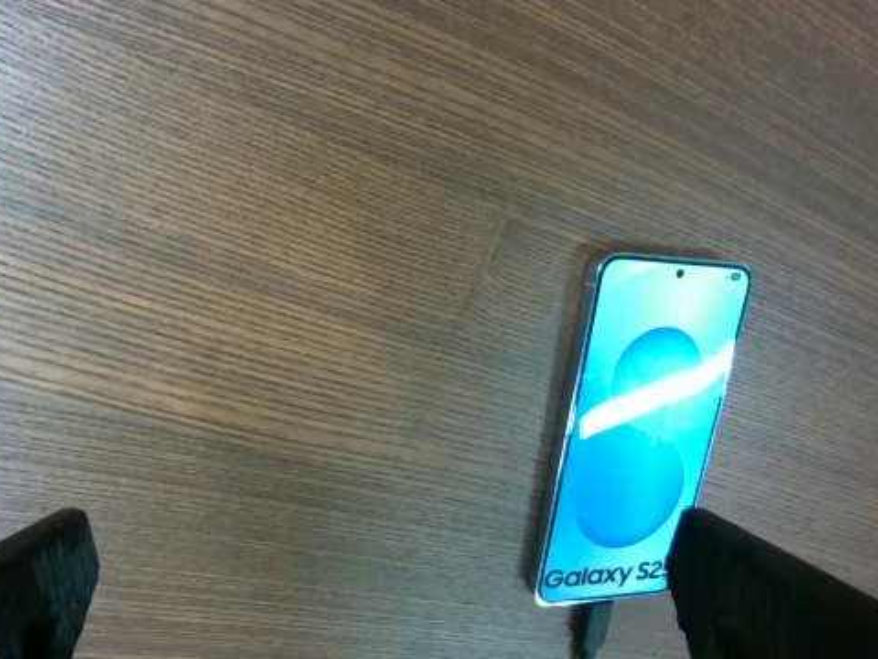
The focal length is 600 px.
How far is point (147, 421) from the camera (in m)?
0.188
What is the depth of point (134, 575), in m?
0.199
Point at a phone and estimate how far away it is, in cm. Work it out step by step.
Position in the image: (639, 414)
Edge pixels: (607, 599), (674, 259)
Apparent span = sqrt((674 - 607)^2 + (599 - 259)^2) = 347 px
Actual span: about 14.4 cm
Depth = focal length * actual span / apparent span = 600 * 14.4 / 347 = 24.9 cm
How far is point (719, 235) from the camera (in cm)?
23.0
